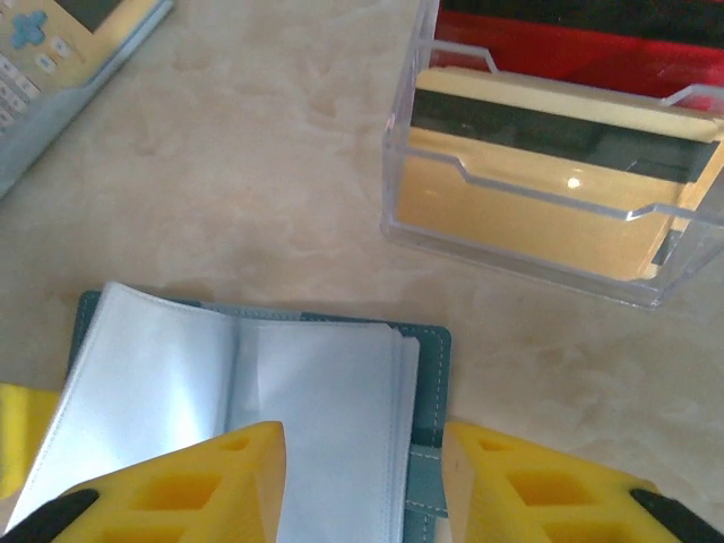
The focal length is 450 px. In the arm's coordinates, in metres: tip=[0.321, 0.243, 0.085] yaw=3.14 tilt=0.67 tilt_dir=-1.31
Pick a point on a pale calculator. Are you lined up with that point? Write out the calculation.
Pale calculator: pixel (57, 57)
Spot straight below the gripper: (401, 411)
Gap right in the image ~ -0.155 m
Gap up in the image ~ 0.158 m
Image right, in the arm's axes = (cos(yaw), sin(yaw)) = (cos(3.14), sin(3.14)) = (-1.000, 0.002)
Image up, in the arm's axes = (-sin(yaw), cos(yaw)) = (-0.002, -1.000)
Move = gap right * image right + gap up * image up = -0.155 * (-1.000, 0.002) + 0.158 * (-0.002, -1.000) = (0.155, -0.158) m
New position = tip + move = (0.321, 0.243) + (0.155, -0.158) = (0.476, 0.085) m
Distance to move = sqrt(0.155**2 + (-0.158)**2) = 0.221 m
Lined up (within 0.02 m)? 0.221 >= 0.02, so no
